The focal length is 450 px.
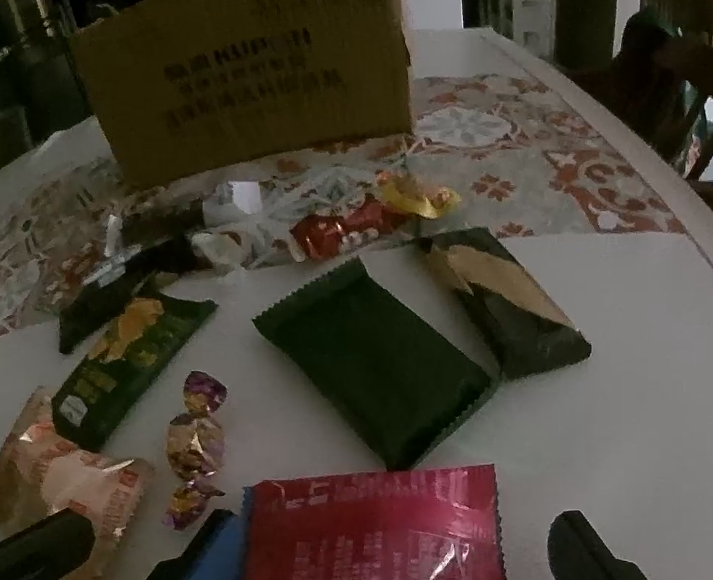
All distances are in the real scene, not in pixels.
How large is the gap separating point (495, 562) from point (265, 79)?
30.3 cm

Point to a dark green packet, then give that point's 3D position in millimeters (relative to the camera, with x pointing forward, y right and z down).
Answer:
(382,368), at (153, 9, 27)

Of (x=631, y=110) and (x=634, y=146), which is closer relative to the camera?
(x=634, y=146)

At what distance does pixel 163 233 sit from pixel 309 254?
0.391 feet

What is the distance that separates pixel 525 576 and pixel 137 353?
0.178 metres

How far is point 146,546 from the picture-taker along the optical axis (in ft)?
0.417

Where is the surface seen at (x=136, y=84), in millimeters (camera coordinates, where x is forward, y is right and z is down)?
(272, -157, -155)

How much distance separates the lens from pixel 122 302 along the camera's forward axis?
221mm

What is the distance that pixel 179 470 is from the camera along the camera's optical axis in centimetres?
13.4

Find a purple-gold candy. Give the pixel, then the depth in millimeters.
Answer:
(197, 441), 137 millimeters

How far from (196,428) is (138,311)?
92mm

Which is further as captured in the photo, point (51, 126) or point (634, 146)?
point (51, 126)

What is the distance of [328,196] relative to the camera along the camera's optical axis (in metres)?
0.267

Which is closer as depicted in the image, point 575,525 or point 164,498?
point 575,525

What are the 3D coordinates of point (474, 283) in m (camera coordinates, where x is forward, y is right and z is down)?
(0.173, 0.046, -0.003)

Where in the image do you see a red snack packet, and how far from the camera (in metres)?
[375,565], 0.090 metres

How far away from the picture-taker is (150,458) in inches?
6.07

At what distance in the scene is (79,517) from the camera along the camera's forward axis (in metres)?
0.104

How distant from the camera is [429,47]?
0.533m

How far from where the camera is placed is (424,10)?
48.95 inches
